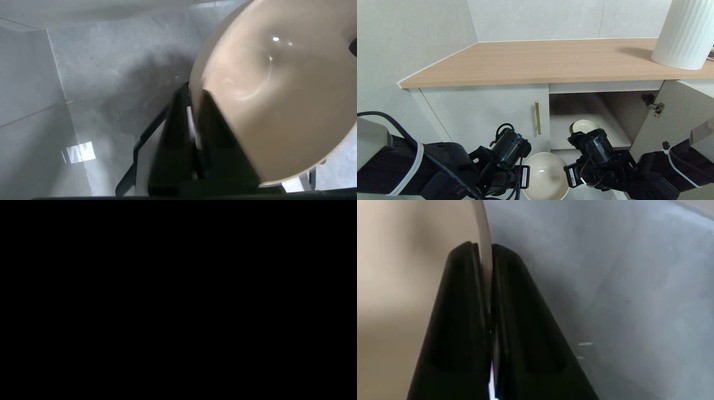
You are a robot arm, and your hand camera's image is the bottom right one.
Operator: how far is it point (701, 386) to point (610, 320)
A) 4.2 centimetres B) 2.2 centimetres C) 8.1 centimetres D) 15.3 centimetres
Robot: D
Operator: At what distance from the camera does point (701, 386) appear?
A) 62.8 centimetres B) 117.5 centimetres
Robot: A
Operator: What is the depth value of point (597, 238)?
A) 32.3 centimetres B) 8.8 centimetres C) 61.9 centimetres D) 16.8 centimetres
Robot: C
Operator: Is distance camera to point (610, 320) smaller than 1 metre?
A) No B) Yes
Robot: B
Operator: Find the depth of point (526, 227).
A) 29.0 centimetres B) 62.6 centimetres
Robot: B
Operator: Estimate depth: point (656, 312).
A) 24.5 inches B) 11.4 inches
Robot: A
